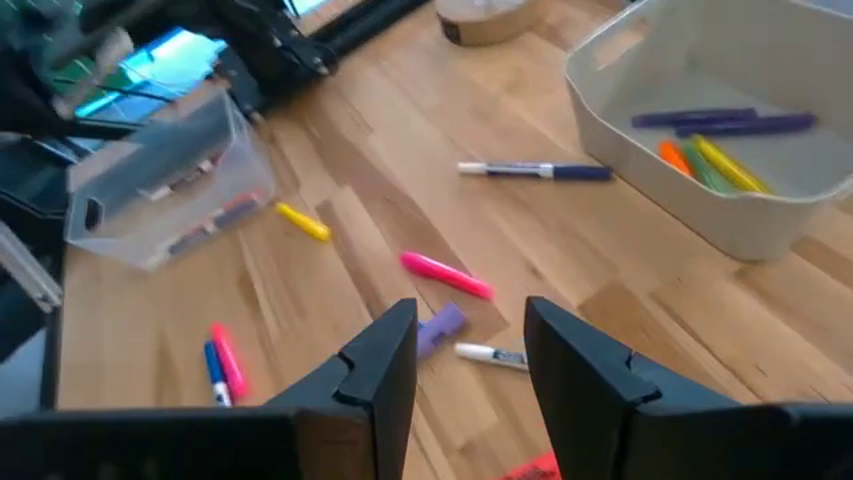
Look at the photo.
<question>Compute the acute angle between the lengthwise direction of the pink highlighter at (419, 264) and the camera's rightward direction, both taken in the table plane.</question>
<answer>30 deg</answer>
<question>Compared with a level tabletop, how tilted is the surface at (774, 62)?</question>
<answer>87 deg</answer>
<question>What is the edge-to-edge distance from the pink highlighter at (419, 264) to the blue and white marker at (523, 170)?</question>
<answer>0.092 meters</answer>
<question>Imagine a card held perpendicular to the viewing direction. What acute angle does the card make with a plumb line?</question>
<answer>52 deg</answer>
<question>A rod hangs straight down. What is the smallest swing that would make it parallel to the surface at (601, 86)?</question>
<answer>8 deg</answer>
